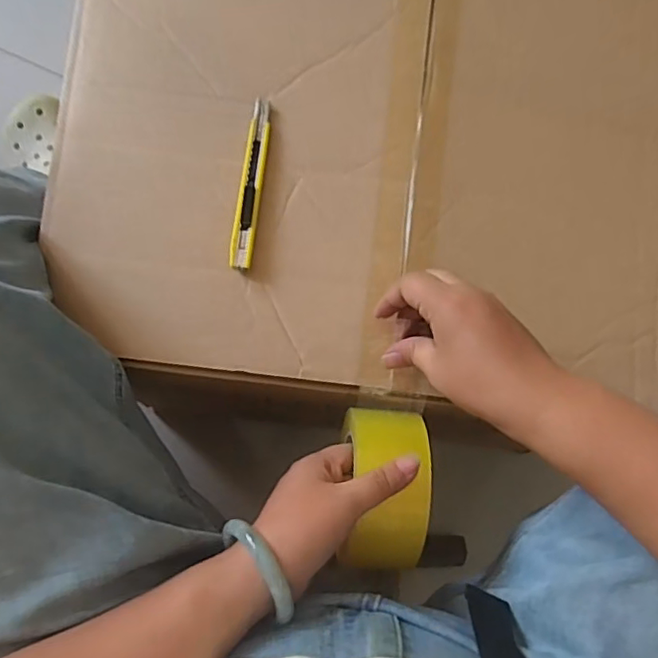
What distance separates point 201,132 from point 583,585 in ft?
1.332

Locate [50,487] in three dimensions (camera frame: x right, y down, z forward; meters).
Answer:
(-0.147, 0.084, 0.303)

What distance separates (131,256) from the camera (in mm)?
434

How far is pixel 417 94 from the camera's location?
45.4 cm

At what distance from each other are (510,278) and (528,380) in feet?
0.496

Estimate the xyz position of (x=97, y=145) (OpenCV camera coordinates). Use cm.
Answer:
(-16.9, -13.2, 44.9)

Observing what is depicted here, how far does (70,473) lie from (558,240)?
0.385 metres

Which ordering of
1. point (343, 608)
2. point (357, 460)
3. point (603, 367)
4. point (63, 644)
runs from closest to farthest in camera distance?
point (63, 644)
point (343, 608)
point (357, 460)
point (603, 367)

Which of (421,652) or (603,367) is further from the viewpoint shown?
(603,367)

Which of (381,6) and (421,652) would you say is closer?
(421,652)

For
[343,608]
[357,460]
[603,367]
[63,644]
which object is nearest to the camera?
[63,644]

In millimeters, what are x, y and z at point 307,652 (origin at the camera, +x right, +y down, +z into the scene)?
(-12, 176, 298)

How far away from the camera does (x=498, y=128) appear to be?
466 millimetres

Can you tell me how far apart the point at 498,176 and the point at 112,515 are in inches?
14.33

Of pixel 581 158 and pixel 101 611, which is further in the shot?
pixel 581 158

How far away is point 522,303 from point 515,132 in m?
0.135

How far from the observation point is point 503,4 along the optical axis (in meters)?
0.485

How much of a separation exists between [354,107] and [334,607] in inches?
13.94

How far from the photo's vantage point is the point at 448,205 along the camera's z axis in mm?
446

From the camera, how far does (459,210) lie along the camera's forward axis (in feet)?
1.472

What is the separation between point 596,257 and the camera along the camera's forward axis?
1.525 feet

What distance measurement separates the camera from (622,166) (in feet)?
1.560

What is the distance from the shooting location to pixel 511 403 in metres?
0.319
